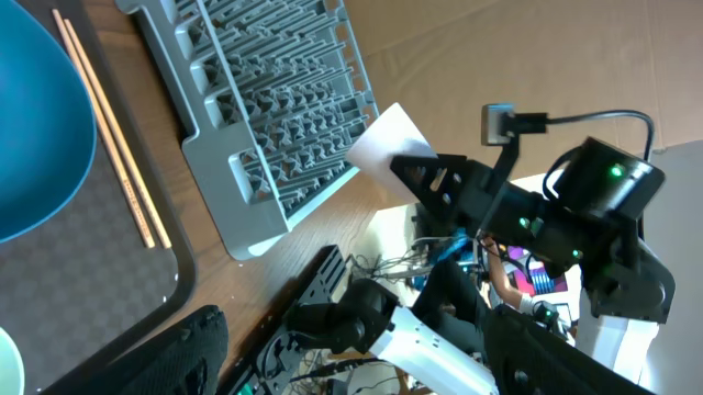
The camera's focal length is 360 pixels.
How far must the fingertips go to be at the black tray at (93, 289)? Give it in centimeters. Use a full sentence.
Answer: The distance separating the black tray at (93, 289) from the fingertips is 31.8 cm.
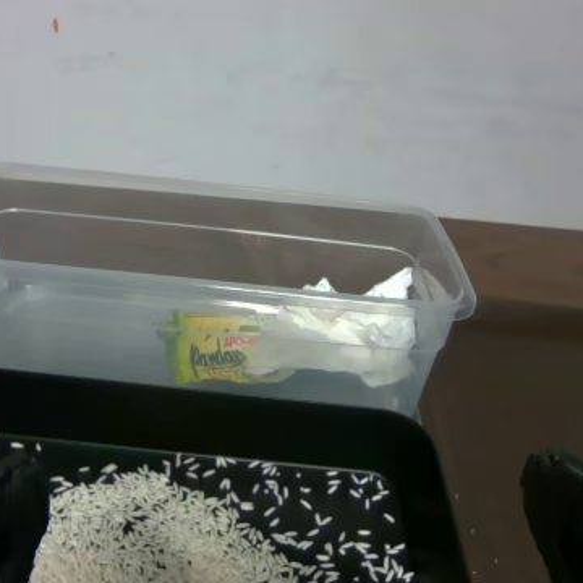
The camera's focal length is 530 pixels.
How far must the fingertips go to be at the black tray at (75, 413)? Give it in centimeters. Use a full sentence.
Answer: The distance separating the black tray at (75, 413) from the fingertips is 22.8 cm.
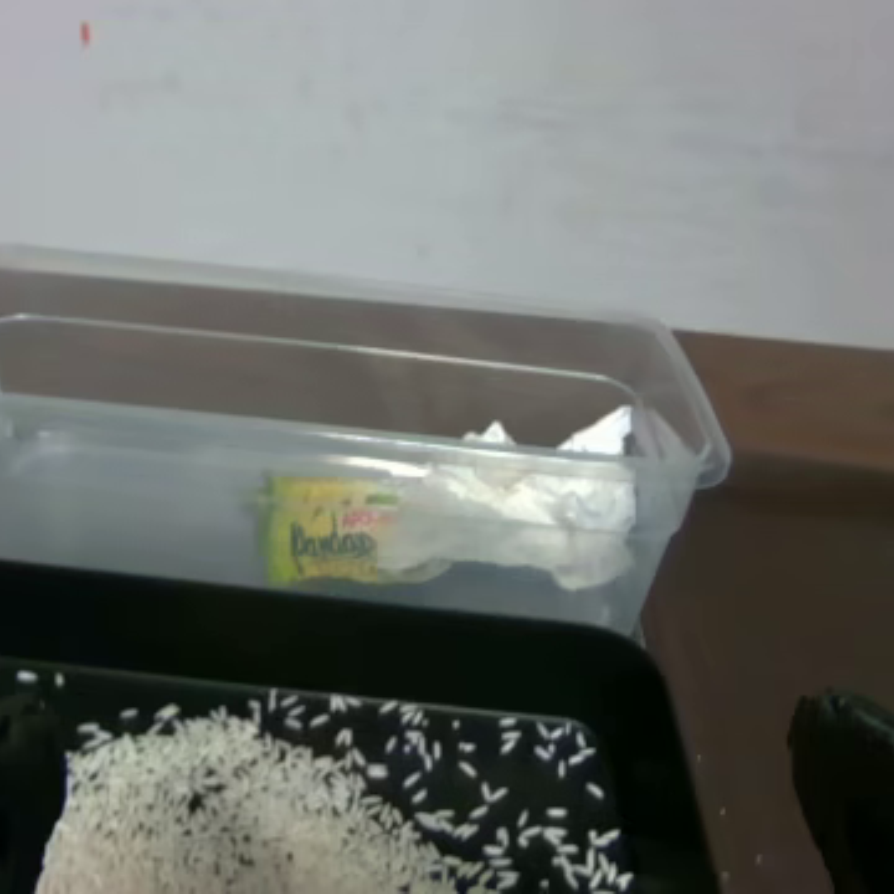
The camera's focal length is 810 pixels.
How far must the fingertips go to be at the black tray at (150, 641)? Give it in centimeters. Use a full sentence.
Answer: The distance separating the black tray at (150, 641) from the fingertips is 22.4 cm.
